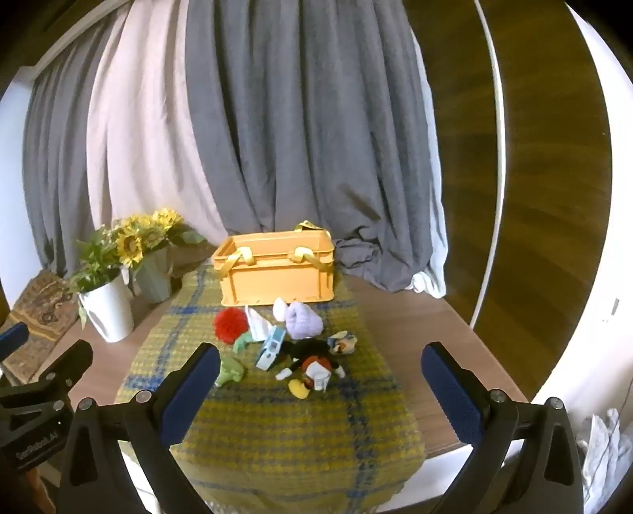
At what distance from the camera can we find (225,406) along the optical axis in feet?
1.06

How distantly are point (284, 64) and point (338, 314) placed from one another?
0.69 m

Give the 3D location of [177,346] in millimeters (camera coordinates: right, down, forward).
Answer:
(-307, 160, 441)

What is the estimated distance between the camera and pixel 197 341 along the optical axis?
46.7cm

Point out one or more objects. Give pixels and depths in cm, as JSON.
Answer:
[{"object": "red pompom", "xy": [230, 325], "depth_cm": 44.1}, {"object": "yellow-and-blue plaid cloth", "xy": [277, 427], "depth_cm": 29.5}, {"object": "grey-green vase", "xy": [152, 279], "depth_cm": 58.3}, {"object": "light blue pouch", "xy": [271, 350], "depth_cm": 38.8}, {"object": "green frog", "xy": [230, 370], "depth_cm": 36.3}, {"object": "black-and-red mouse doll", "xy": [313, 366], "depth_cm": 33.6}]

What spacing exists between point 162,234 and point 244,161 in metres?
0.31

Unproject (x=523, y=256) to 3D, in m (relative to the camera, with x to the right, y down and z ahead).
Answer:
(0.359, -0.028, 0.320)

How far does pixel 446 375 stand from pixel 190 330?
554mm

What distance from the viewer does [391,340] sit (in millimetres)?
477

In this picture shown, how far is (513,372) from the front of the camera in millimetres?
329

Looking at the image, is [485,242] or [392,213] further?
[392,213]

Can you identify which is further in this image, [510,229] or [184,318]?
[184,318]

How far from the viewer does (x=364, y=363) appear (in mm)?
416

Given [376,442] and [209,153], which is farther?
[209,153]

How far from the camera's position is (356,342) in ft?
1.55

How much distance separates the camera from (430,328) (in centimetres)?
50.6

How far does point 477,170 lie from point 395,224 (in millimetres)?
252

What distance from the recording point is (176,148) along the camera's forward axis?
0.59 m
